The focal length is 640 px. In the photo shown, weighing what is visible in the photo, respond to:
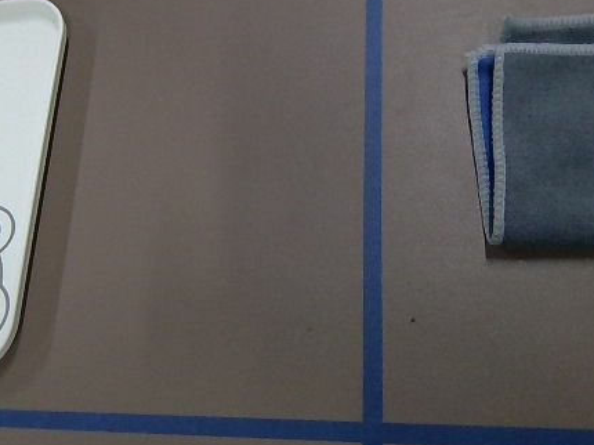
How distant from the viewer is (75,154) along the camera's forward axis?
406 mm

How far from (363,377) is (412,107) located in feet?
0.52

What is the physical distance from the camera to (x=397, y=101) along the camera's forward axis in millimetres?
379

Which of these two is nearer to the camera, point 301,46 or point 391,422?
point 391,422

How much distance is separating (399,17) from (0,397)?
0.33m

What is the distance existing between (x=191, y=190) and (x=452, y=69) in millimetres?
169

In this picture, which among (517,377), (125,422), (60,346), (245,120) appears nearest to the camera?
(517,377)

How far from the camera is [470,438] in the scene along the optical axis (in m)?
0.31

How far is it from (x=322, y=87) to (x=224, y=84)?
6.3 centimetres

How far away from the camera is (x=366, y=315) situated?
0.34m

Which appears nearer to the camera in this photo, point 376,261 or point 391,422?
point 391,422

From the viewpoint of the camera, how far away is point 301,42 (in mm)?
406

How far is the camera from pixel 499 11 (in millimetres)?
388

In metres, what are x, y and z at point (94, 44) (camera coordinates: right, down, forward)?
(-0.139, -0.122, 0.435)

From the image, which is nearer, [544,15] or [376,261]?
[376,261]

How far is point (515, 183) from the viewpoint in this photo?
1.097ft

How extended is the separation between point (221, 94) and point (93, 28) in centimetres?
11.5

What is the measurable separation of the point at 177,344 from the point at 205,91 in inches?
6.33

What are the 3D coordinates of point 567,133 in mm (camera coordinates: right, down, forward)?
(141, -46, 343)

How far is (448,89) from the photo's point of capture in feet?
1.24

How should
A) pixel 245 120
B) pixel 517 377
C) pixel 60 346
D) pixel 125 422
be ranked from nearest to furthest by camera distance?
pixel 517 377, pixel 125 422, pixel 60 346, pixel 245 120

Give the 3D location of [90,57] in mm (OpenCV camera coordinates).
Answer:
(-141, -112, 432)

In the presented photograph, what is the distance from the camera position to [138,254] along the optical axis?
373mm
